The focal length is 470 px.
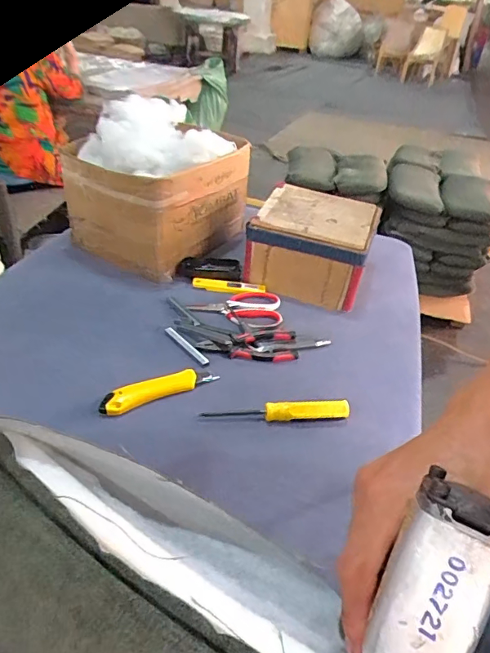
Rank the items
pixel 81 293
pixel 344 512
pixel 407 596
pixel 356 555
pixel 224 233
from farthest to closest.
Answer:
pixel 224 233
pixel 81 293
pixel 344 512
pixel 356 555
pixel 407 596

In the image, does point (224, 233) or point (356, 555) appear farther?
point (224, 233)

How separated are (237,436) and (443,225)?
1695mm

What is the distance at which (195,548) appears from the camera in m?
0.303

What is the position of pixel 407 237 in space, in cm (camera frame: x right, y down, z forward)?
(67.6, -37.0, 196.6)

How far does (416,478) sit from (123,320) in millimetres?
602

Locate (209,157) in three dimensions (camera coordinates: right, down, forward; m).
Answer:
(-0.065, -0.311, 0.865)

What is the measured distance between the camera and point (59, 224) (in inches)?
75.09

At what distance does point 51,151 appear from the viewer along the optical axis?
6.726 ft

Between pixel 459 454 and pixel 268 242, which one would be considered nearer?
pixel 459 454

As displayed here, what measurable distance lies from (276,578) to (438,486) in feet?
0.486

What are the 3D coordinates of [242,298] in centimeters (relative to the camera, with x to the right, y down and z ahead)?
(-0.4, -5.1, 86.1)

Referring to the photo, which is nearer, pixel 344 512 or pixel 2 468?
pixel 2 468

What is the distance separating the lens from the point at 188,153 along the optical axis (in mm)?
858

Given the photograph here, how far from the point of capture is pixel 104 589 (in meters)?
0.259

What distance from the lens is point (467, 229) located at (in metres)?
2.001

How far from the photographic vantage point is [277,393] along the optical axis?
666mm

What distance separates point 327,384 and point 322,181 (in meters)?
1.703

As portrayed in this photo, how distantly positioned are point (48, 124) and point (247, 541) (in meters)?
2.286

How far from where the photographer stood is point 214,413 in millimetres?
632

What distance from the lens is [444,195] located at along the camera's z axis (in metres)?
2.018

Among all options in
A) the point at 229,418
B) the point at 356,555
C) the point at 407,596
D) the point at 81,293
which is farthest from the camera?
the point at 81,293

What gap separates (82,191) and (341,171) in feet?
4.658
